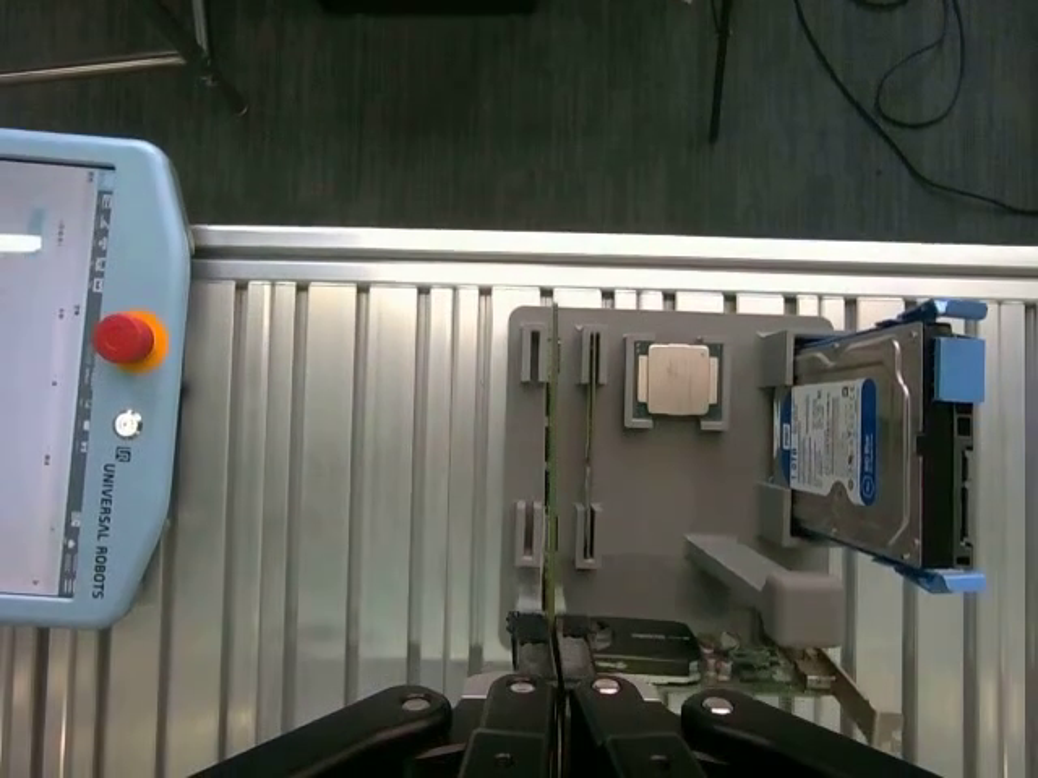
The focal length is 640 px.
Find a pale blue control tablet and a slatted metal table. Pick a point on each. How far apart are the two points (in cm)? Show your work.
Pale blue control tablet: at (65, 373), depth: about 38.1 cm
Slatted metal table: at (359, 487), depth: about 40.9 cm
Gap in the image plane: about 18.6 cm
Depth gap = 40.9 - 38.1 = 2.8 cm
Total distance = sqrt(gap in the image plane^2 + depth gap^2) = sqrt(18.6^2 + 2.8^2) = 18.8 cm
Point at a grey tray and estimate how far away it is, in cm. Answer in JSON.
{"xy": [649, 487], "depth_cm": 40.2}
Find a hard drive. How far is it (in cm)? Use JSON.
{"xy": [860, 444], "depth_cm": 29.9}
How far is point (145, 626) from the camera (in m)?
0.405
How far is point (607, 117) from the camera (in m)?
1.291
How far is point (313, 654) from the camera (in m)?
0.405
